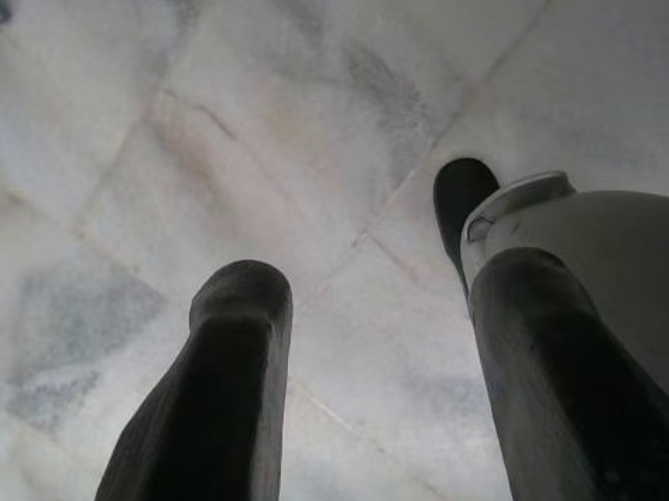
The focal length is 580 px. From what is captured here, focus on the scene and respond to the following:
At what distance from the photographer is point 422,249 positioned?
58.4cm

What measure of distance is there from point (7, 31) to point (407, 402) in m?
0.575

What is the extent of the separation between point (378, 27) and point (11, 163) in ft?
1.377

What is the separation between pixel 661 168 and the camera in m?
0.541

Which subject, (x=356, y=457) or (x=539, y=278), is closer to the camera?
(x=539, y=278)

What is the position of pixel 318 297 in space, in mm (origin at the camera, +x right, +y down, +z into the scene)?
(-17, 49, 607)

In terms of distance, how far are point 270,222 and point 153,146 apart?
0.147 m

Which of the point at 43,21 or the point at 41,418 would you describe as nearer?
the point at 43,21

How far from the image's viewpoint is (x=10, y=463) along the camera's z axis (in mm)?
694

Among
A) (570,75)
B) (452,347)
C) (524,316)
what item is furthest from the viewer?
(452,347)

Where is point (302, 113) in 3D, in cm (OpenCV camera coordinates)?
(-3.2, -13.7, 58.0)

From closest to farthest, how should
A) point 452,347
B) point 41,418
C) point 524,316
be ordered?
point 524,316 → point 452,347 → point 41,418

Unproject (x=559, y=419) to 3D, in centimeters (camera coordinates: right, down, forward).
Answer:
(2.6, 1.9, 6.5)

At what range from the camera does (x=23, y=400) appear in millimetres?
677

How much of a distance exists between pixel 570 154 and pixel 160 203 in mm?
421

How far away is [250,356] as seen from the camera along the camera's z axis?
7.2cm

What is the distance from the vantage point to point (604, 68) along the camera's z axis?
0.534m

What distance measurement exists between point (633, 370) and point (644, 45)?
562 mm

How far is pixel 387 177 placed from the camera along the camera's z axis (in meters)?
0.578

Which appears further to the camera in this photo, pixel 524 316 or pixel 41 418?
pixel 41 418

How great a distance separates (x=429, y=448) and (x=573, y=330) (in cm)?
58.3

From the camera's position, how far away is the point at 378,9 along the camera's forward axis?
21.86 inches

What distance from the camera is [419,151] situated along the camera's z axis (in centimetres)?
57.0
